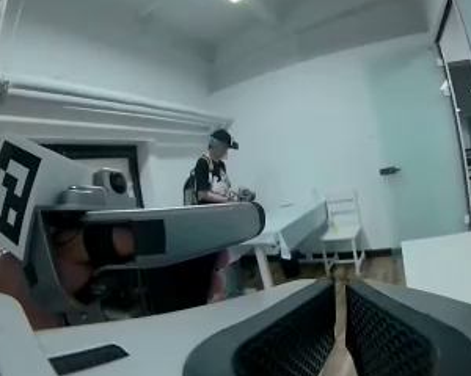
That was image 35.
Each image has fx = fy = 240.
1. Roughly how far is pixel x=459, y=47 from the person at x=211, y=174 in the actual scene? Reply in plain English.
Roughly 3.0 m in a straight line.
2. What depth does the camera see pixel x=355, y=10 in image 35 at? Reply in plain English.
That's 2.1 m.
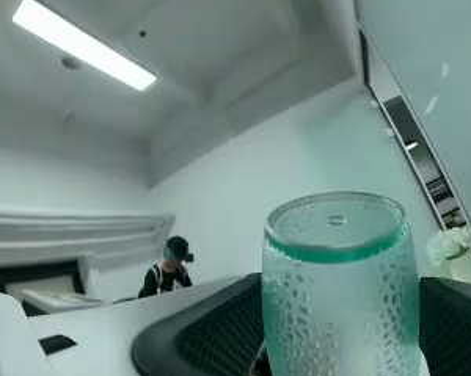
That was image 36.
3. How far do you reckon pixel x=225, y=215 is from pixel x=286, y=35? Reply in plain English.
Roughly 2.3 m in a straight line.
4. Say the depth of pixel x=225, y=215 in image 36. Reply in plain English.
Maybe 2.8 m.
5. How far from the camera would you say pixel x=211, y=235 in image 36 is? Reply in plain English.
Depth: 2.9 m.
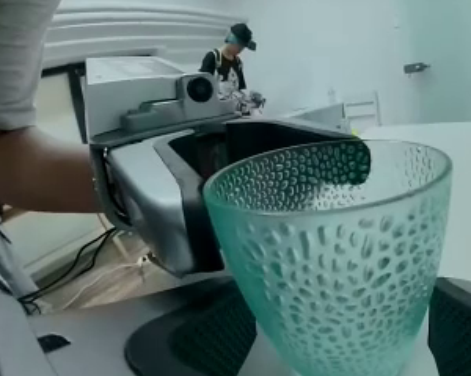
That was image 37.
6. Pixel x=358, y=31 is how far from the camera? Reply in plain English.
I'd estimate 1.7 m.
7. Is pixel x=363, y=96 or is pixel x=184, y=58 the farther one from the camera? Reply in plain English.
That would be pixel x=184, y=58.
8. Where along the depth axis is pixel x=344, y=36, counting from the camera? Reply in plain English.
I'd estimate 1.8 m.
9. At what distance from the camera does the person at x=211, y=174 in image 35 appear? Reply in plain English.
Looks like 2.6 m.
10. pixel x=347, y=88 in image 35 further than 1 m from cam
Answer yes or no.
Yes.
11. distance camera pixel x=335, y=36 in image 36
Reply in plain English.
It's 2.2 m away.
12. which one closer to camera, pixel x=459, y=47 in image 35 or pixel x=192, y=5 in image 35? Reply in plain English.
Going with pixel x=459, y=47 in image 35.
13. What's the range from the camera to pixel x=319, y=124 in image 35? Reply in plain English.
2.6 m.
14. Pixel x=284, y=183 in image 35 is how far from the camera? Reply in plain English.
About 3.0 m.
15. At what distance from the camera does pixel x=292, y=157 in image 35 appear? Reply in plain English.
I'd estimate 2.9 m.
